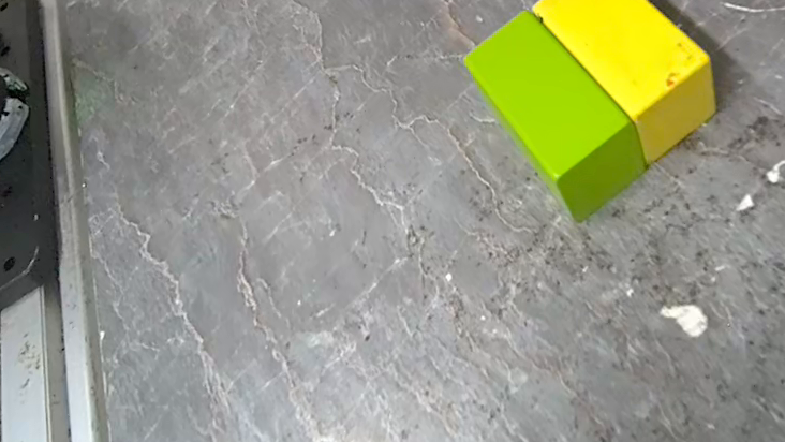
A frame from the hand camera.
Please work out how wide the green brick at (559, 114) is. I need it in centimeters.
I'd put it at 3.0 centimeters.
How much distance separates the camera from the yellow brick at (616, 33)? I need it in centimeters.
Close to 23.4 centimeters.
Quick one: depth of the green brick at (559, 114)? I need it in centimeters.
I'd say 22.6 centimeters.
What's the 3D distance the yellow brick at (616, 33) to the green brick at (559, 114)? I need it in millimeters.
Just about 32 millimeters.
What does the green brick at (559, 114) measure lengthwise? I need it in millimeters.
close to 65 millimeters
